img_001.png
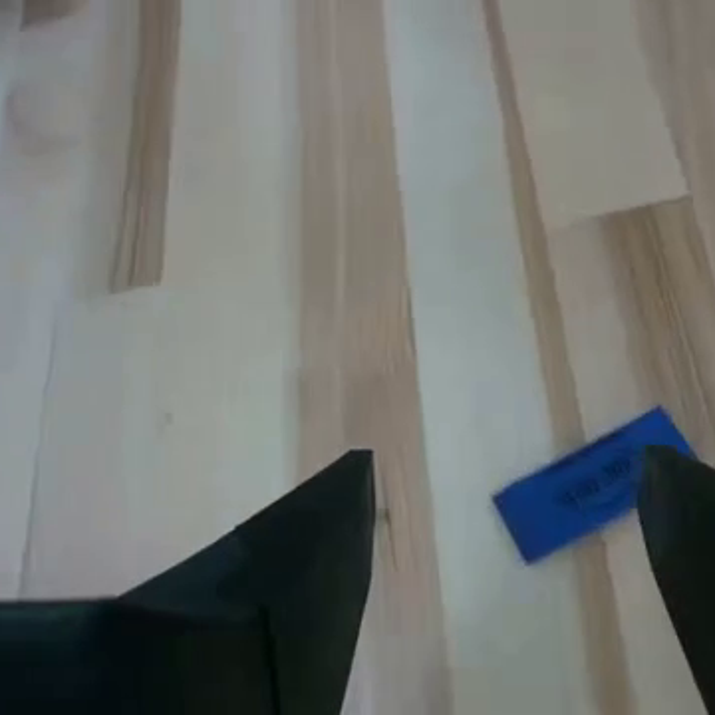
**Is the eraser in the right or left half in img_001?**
right

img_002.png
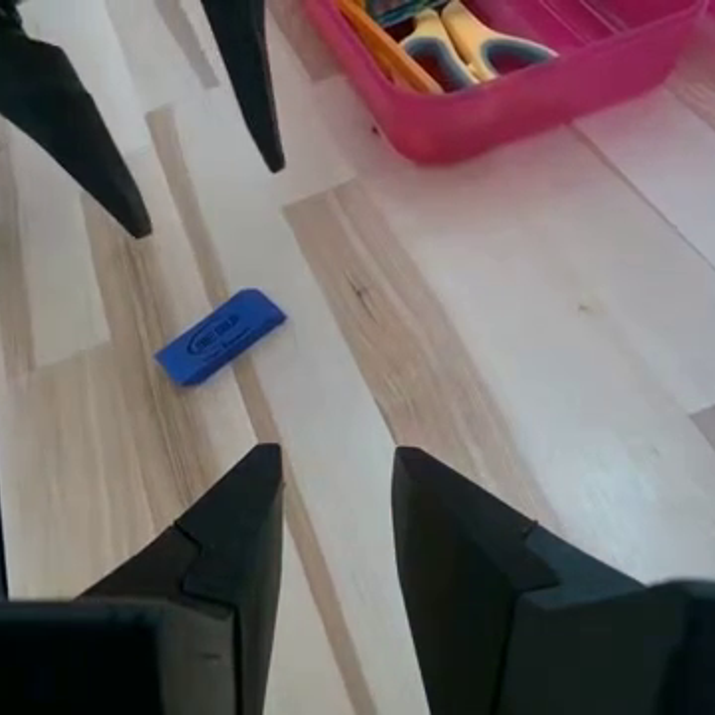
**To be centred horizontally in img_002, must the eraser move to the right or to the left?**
right

